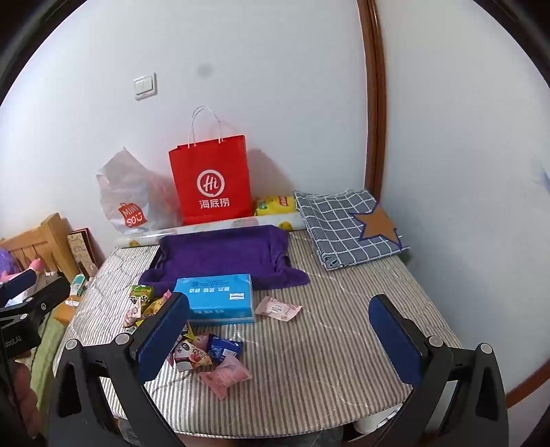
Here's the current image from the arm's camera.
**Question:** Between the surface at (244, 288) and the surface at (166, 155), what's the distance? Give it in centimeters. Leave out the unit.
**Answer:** 55.8

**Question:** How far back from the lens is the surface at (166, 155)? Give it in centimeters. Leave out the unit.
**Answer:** 62.6

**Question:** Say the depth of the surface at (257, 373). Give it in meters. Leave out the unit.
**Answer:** 0.282

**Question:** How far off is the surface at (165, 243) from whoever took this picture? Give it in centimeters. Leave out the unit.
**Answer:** 55.4

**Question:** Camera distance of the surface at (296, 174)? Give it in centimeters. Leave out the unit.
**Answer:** 73.7

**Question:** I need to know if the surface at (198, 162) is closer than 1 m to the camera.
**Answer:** yes

